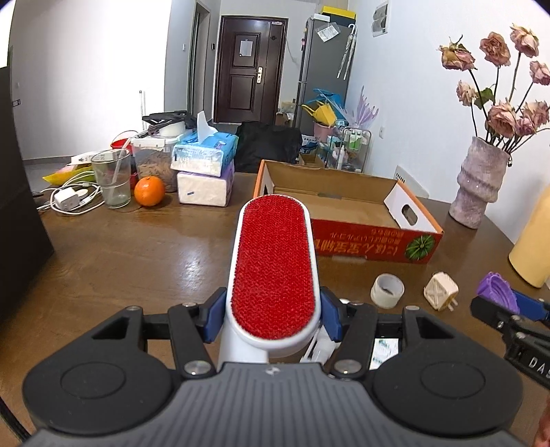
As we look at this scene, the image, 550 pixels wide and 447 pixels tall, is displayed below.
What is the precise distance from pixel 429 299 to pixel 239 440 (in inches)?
15.38

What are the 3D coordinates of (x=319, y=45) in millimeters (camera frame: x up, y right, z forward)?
(2081, 521, 2330)

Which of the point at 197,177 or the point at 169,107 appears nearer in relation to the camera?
the point at 197,177

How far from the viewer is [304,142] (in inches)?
111.26

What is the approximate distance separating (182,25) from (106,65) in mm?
988

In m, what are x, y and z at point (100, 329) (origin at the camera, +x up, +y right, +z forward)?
(-0.035, -0.061, 0.071)

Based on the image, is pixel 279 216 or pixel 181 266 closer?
pixel 279 216

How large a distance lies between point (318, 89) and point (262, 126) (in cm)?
115.7

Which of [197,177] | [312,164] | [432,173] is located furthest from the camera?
[312,164]

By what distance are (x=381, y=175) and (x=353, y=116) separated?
101.4 cm

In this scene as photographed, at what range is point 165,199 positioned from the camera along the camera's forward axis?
1.655 ft

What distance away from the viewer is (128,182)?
0.463m

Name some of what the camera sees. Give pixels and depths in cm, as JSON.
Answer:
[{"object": "brown table", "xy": [120, 248], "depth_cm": 36.4}, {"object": "cream cube plug", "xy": [441, 291], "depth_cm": 31.2}, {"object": "tape roll", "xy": [387, 290], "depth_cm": 33.9}, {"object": "lint brush", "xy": [273, 271], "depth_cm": 14.5}]

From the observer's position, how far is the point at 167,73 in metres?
2.163

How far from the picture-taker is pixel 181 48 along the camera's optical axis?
2330 mm

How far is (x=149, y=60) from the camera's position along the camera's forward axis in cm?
198.7

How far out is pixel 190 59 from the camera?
2777 millimetres

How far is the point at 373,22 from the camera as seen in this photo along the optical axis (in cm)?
167.1
